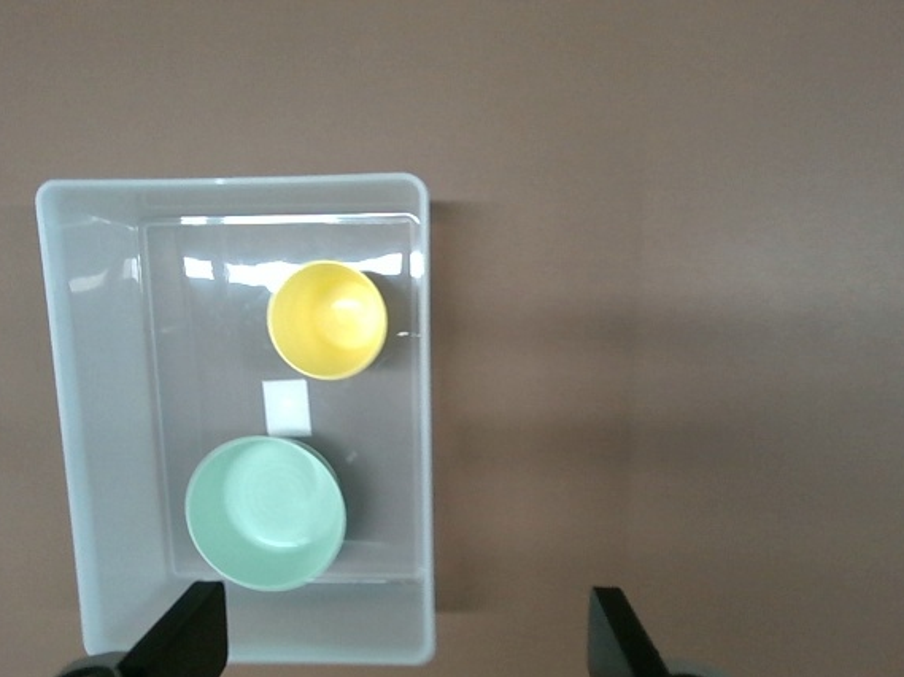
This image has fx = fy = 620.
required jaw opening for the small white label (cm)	4
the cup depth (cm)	47
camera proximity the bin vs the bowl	bin
